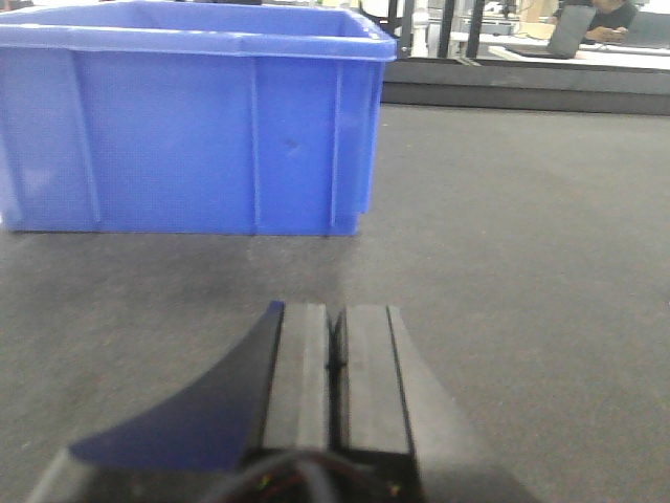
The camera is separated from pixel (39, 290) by 0.37 meters.
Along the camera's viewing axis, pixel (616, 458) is 0.26 meters out.
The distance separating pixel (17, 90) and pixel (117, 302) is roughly 0.17 meters.
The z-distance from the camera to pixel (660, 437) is 0.28 meters.
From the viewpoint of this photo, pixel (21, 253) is 0.42 meters away.
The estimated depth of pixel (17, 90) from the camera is 0.38 meters.
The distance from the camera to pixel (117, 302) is 0.36 meters.
